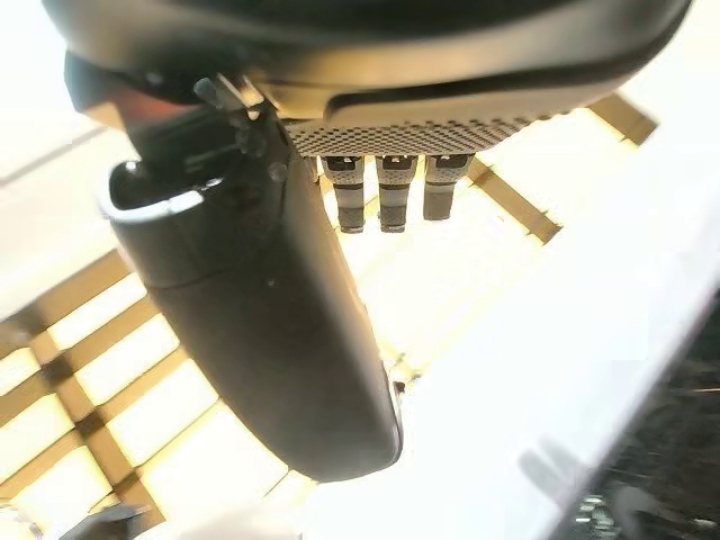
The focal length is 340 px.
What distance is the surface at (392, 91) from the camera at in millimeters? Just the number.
52
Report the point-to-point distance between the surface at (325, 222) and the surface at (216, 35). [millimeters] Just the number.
33
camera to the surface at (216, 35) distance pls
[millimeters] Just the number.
43
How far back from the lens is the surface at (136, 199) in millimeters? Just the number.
55
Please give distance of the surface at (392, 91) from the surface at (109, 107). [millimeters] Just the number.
40
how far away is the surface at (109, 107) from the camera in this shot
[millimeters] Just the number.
47
